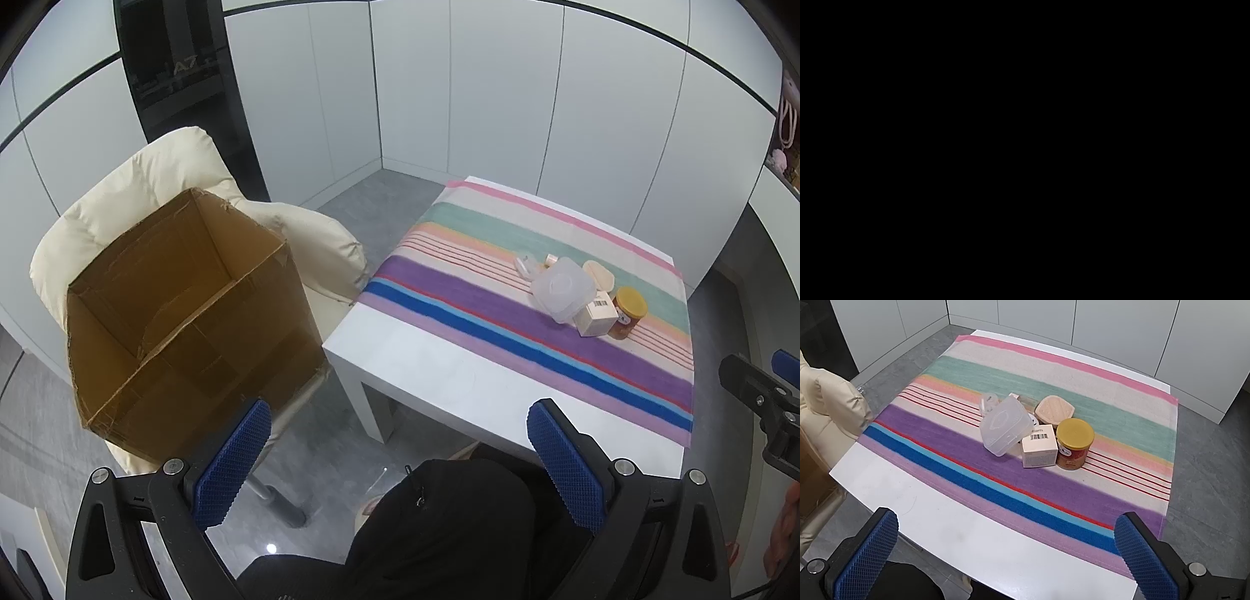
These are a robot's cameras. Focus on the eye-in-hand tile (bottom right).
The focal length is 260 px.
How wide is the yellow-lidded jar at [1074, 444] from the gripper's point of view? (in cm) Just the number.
4.9
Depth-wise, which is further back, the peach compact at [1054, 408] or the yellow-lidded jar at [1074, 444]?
peach compact
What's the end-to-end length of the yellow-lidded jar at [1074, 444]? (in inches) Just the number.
3.1
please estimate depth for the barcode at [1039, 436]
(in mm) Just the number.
396
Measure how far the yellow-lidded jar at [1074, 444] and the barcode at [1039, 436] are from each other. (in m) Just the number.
0.058
